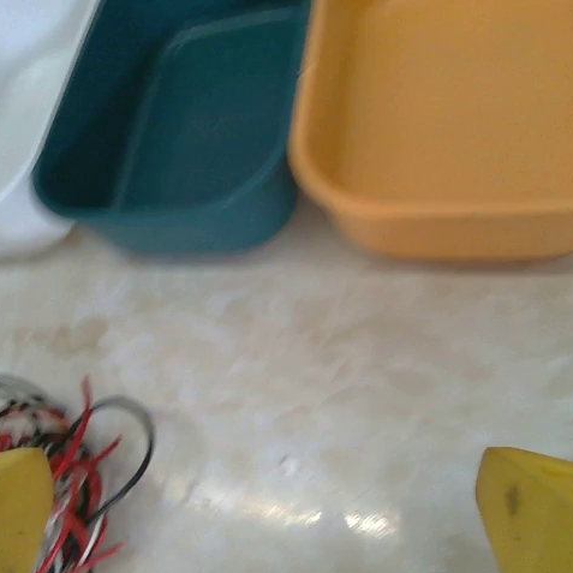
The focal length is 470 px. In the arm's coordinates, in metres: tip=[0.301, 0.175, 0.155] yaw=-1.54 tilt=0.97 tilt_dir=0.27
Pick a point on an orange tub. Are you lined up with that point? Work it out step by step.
Orange tub: at (466, 129)
Spot straight below the gripper: (363, 509)
Offset right in the picture ≈ 0.082 m
Offset up in the picture ≈ 0.202 m
Picture right, in the arm's axes = (cos(yaw), sin(yaw)) = (cos(-1.54), sin(-1.54)) = (0.031, -1.000)
Picture up, in the arm's axes = (-sin(yaw), cos(yaw)) = (1.000, 0.031)
Move = offset right · picture right + offset up · picture up = 0.082 · (0.031, -1.000) + 0.202 · (1.000, 0.031) = (0.205, -0.076) m
Target = tip + move = (0.301, 0.175) + (0.205, -0.076) = (0.506, 0.099) m
Length of the move = √(0.205² + (-0.076)²) = 0.219 m
Lined up (within 0.02 m)? 0.219 ≥ 0.02, so no
